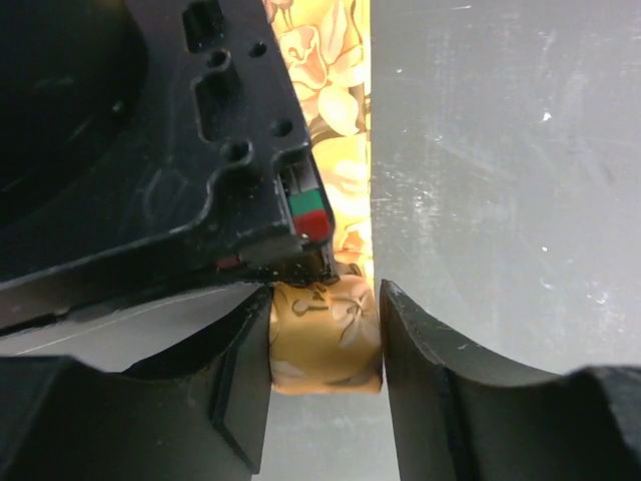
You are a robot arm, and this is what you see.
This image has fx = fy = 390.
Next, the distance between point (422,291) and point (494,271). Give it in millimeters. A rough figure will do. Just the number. 32
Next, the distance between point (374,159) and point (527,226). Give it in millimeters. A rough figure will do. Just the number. 71
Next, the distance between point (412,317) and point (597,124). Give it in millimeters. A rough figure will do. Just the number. 121
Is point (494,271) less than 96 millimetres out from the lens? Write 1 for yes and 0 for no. 0
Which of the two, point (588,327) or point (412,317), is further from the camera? point (588,327)
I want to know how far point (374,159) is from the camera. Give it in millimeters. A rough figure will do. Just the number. 152
